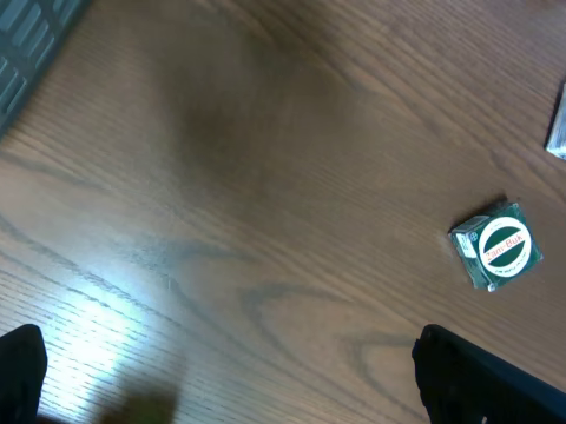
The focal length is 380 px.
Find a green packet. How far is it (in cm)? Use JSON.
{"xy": [492, 239], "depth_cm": 35.0}
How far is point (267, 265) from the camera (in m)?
0.34
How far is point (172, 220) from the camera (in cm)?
33.0
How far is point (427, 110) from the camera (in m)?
0.36
